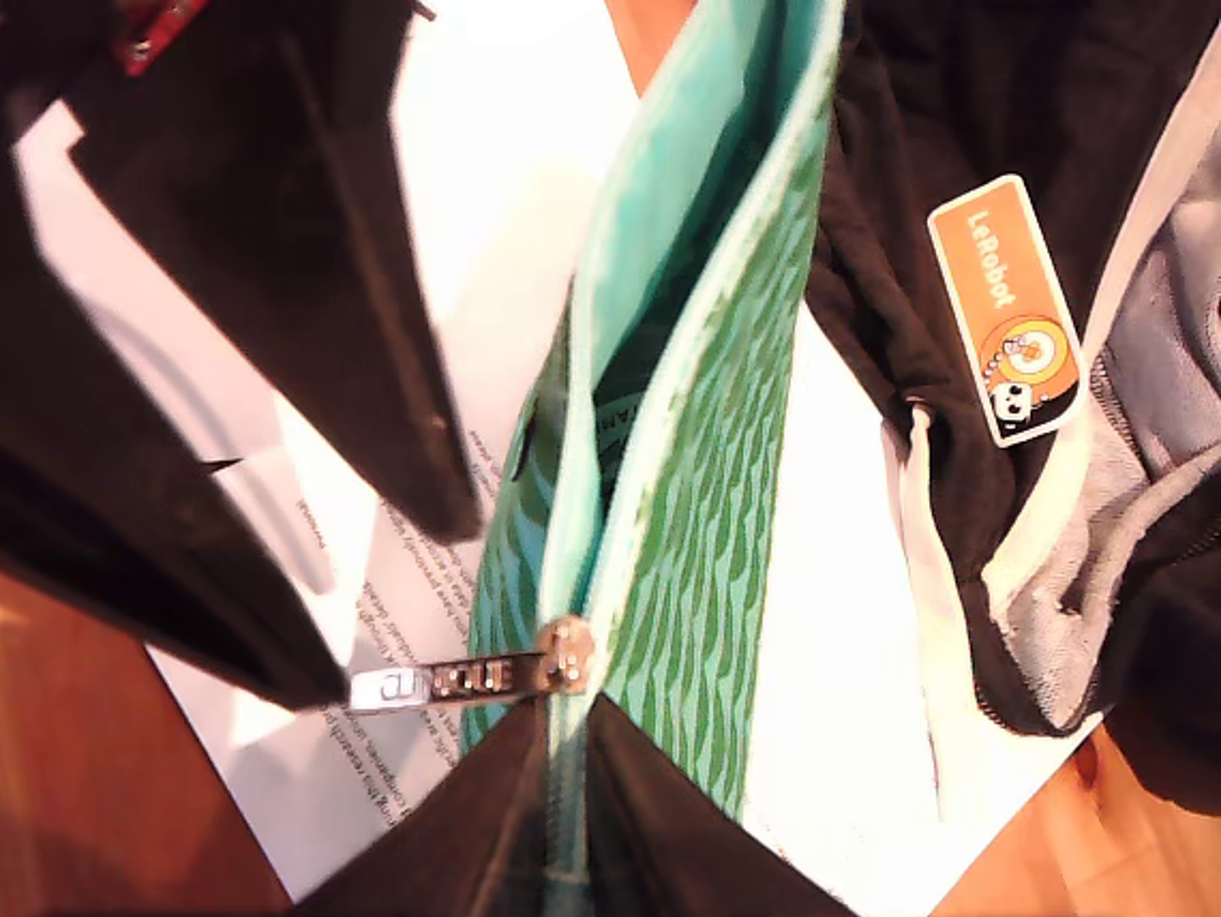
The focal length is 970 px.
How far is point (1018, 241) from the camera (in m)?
0.363
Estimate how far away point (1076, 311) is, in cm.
36.0
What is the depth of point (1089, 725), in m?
0.331
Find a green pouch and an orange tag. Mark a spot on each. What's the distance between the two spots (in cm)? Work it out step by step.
Green pouch: at (632, 515), depth ≈ 13.4 cm
Orange tag: at (1014, 320), depth ≈ 36.0 cm
Offset across the image ≈ 17.6 cm
Depth offset = 36.0 − 13.4 = 22.6 cm
Distance = √(offset across the image² + depth offset²) = √(17.6² + 22.6²) = 28.6 cm
